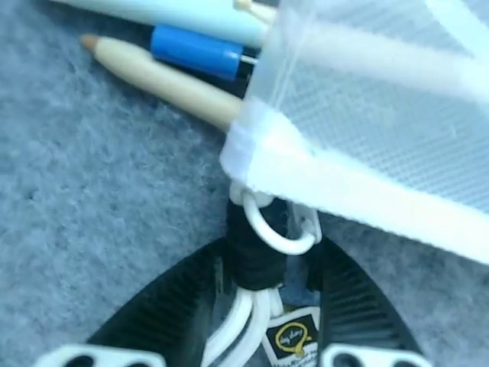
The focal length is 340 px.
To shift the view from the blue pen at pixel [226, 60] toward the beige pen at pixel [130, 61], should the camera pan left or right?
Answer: Left.
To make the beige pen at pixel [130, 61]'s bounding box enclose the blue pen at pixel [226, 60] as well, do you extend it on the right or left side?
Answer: Right.
